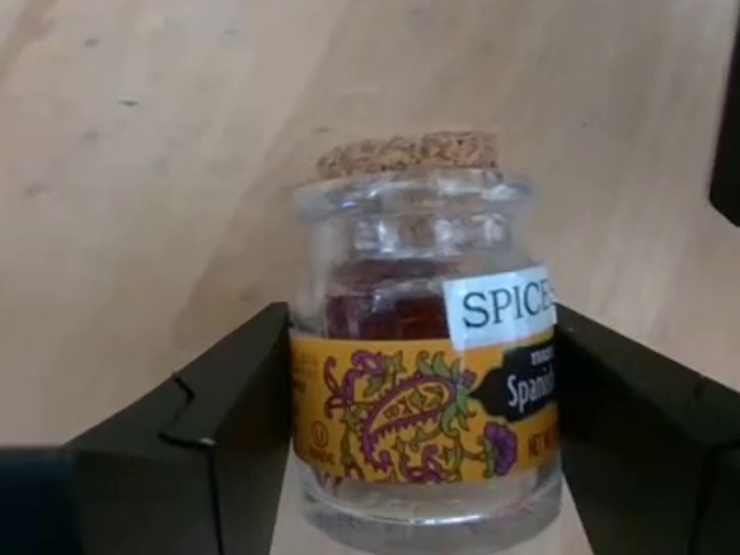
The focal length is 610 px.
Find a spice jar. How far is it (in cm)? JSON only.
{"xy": [424, 306], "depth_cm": 8.2}
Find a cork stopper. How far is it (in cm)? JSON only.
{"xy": [366, 157], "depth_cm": 9.3}
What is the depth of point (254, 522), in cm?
7.5
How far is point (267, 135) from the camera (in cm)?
11.8
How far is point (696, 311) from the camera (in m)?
0.141
